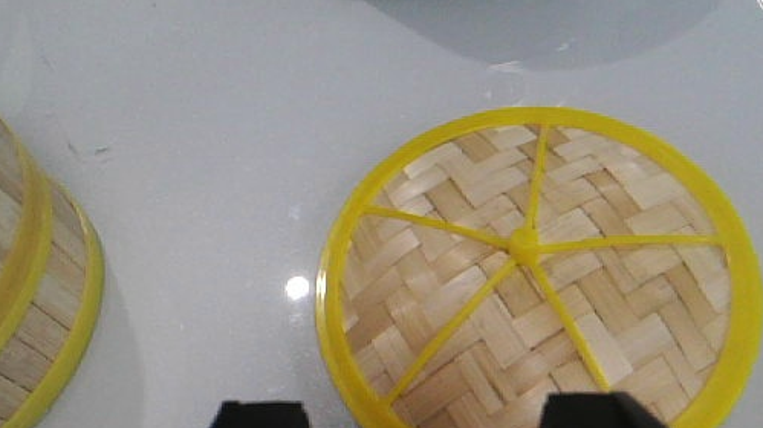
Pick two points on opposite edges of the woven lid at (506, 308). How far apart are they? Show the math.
True span ≈ 21.7 cm
Edges: (334, 375), (737, 219)
Span in the image = √((737 - 334)² + (375 - 219)²) = 432 px
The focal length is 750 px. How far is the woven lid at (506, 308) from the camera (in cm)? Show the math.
Depth = focal length × true span / span in the image = 750 × 21.7 / 432 = 37.7 cm
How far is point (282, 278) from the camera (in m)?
0.427
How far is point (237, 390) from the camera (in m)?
0.396
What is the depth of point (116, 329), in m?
0.424
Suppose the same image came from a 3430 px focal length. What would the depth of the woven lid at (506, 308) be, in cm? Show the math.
Depth = focal length × true span / span in the image = 3430 × 21.7 / 432 = 172.3 cm
